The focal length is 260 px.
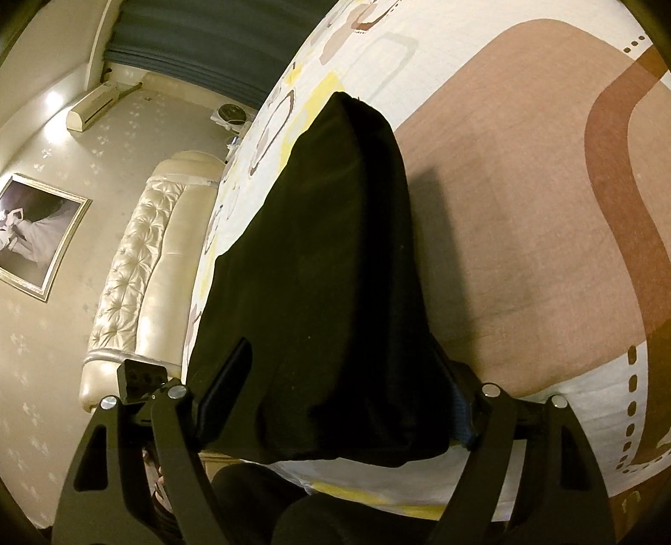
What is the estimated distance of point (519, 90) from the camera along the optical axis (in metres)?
0.09

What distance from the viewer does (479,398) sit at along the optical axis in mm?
68

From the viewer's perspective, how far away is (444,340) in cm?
10.9

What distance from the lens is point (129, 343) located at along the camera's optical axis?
93.7cm

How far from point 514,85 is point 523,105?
19 millimetres

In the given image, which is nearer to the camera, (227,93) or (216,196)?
(216,196)

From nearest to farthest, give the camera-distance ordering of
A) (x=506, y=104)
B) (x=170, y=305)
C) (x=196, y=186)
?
1. (x=506, y=104)
2. (x=170, y=305)
3. (x=196, y=186)

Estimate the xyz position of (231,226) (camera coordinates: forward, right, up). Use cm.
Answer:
(68.9, -29.2, 13.0)

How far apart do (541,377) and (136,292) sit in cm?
152.0

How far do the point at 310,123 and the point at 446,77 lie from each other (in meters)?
0.27

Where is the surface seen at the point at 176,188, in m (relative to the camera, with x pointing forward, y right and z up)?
(1.505, -1.100, 0.578)

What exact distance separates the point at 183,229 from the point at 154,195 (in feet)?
1.37

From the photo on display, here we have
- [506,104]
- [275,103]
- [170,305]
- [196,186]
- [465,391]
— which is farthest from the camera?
[196,186]

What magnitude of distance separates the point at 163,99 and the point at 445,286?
3662 millimetres

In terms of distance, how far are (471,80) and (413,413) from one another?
0.626ft

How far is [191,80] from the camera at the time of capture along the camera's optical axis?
6.812ft

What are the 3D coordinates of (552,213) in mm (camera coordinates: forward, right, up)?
(77, 88, 24)

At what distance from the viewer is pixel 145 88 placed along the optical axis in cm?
205.1

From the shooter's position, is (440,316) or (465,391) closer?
(465,391)

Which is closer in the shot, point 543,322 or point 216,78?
point 543,322

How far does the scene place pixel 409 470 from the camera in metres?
0.10

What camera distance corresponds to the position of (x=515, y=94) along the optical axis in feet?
0.31

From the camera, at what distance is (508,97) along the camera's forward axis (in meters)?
0.10
